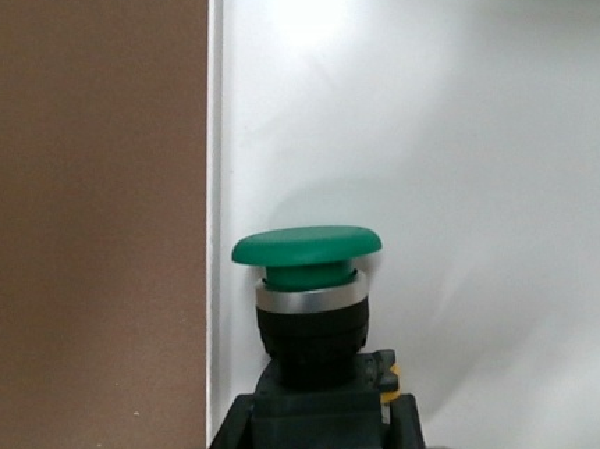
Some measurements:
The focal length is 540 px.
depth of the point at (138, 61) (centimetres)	24.5
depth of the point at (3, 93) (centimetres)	25.3
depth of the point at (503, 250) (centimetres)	15.9
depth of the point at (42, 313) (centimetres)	26.7
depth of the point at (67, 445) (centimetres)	27.7
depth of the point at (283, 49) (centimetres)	15.6
